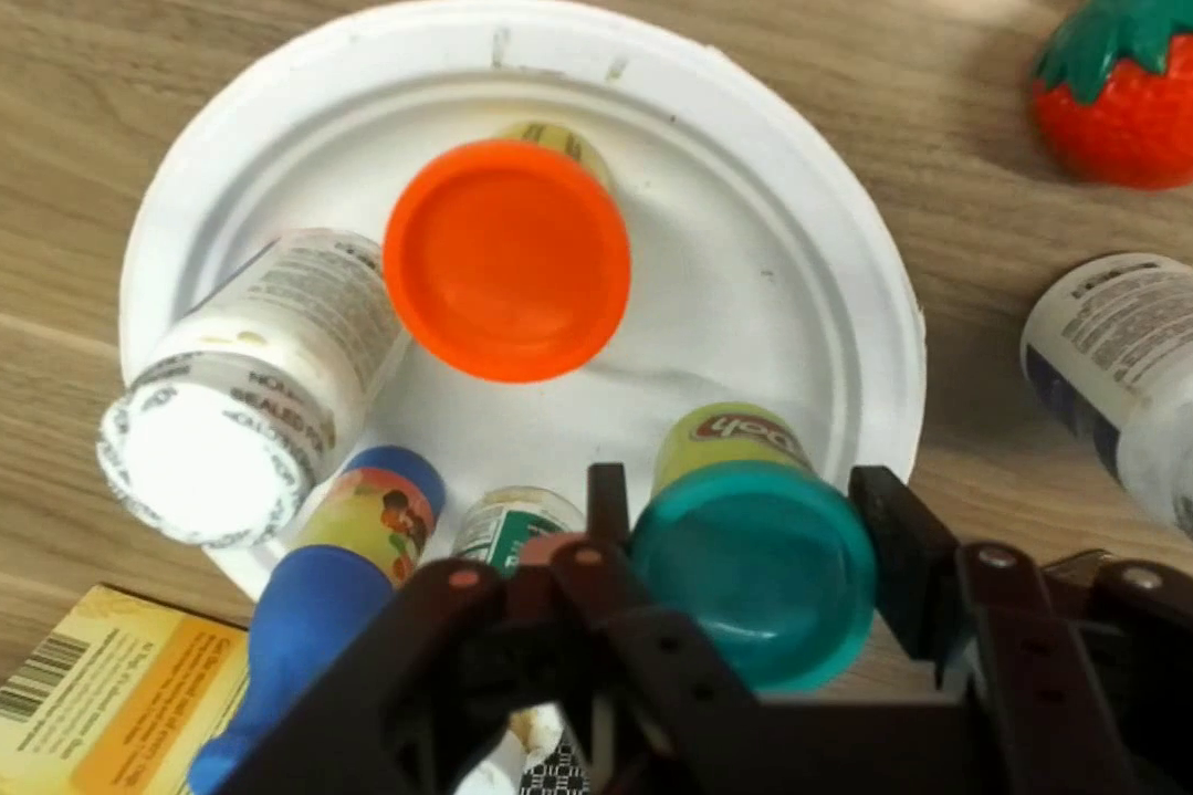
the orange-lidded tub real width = 5.0 centimeters
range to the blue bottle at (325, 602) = 19.3 centimeters
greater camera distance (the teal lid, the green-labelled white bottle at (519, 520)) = the green-labelled white bottle
